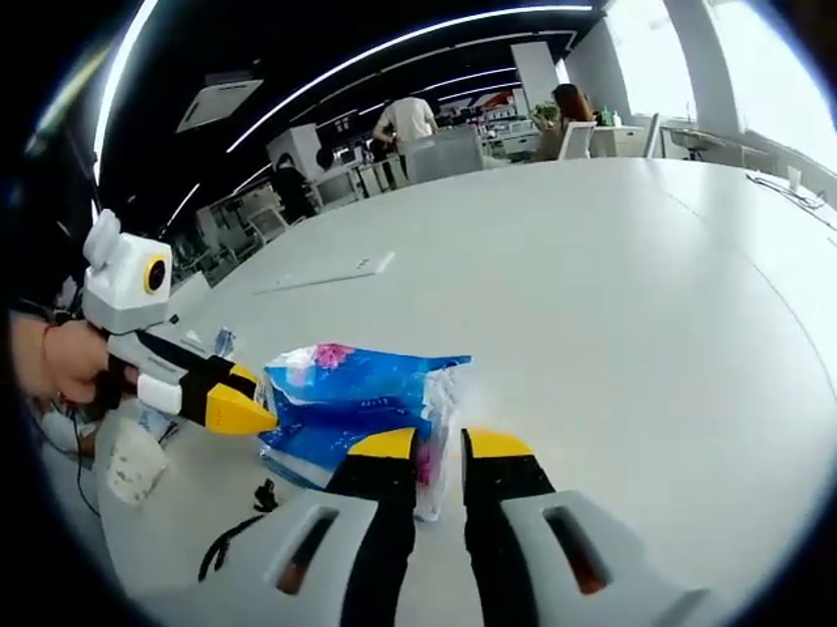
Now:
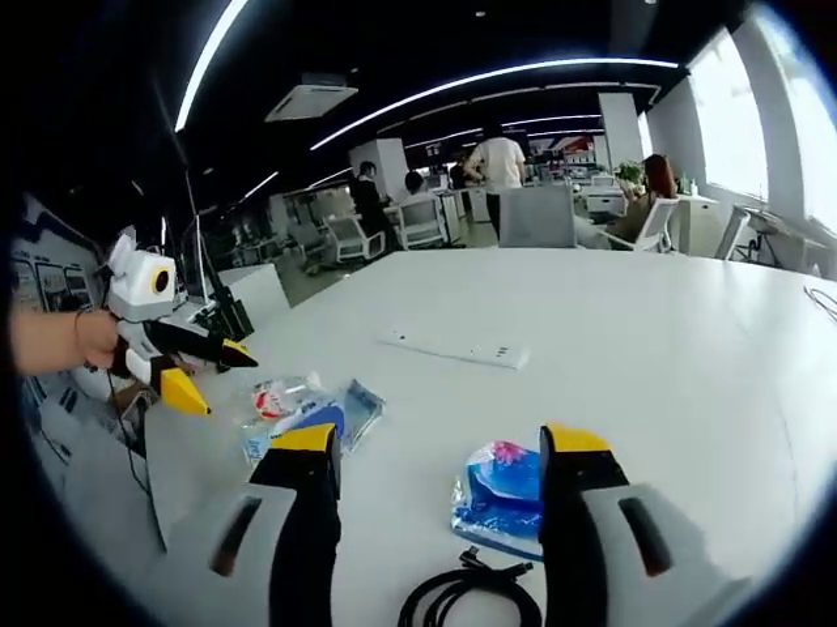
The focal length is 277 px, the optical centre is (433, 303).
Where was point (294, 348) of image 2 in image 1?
[197, 325]
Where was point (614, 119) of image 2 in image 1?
[529, 69]
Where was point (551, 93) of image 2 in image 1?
[462, 52]
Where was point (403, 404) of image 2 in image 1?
[262, 337]
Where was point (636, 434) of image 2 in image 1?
[529, 308]
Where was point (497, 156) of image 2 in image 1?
[404, 115]
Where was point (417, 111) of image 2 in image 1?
[327, 92]
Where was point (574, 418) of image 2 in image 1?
[436, 305]
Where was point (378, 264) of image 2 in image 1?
[284, 236]
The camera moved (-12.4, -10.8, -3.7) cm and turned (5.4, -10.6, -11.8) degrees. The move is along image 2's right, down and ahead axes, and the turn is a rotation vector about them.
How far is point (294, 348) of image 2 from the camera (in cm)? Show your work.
Same point in image 1: (197, 325)
Lens distortion: too large to triangulate
Depth by eye ≈ 58.5 cm
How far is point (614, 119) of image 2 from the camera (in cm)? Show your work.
Same point in image 1: (529, 69)
Lens distortion: too large to triangulate
Depth by eye ≈ 358.0 cm
